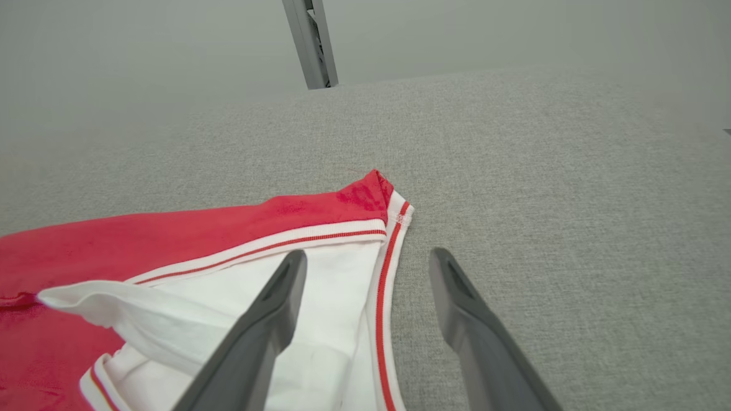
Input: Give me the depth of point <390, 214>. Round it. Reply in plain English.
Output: About 0.19 m from the camera.
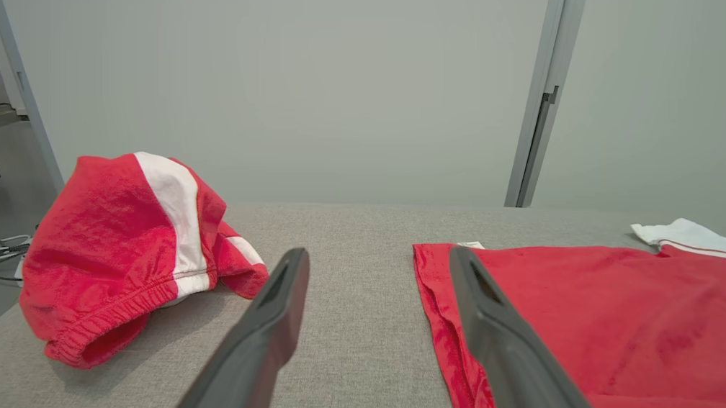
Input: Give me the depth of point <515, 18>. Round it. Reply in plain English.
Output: About 0.62 m from the camera.
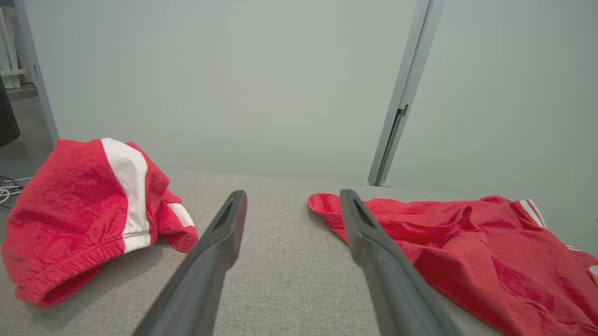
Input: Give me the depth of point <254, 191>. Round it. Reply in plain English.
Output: About 0.40 m from the camera.
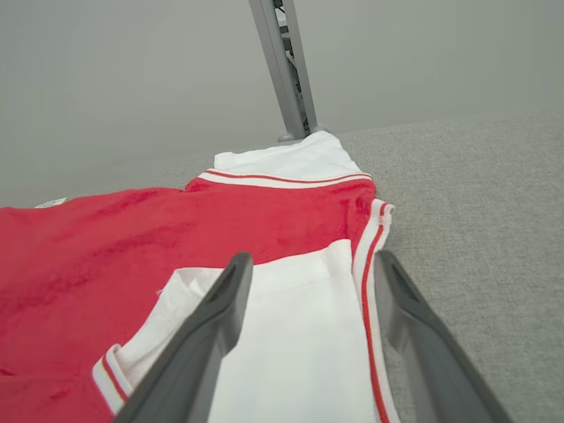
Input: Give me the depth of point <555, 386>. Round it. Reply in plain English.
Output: About 0.12 m from the camera.
